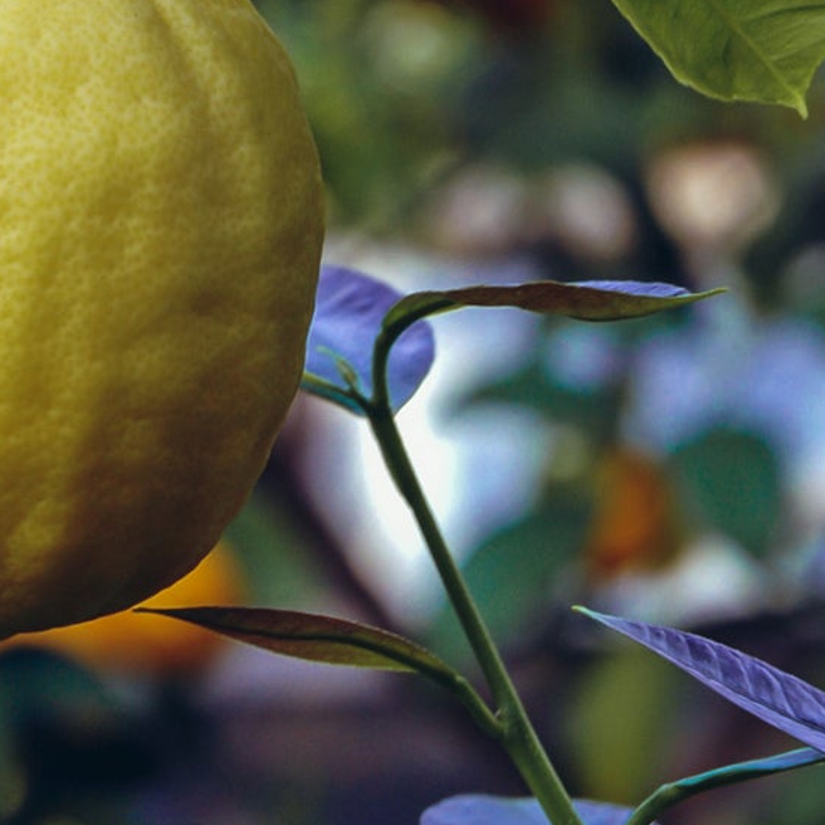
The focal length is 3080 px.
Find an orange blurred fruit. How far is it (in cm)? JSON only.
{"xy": [161, 630], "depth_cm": 86.1}
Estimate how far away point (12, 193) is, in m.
0.29
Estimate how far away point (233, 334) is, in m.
0.29
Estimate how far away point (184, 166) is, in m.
0.29
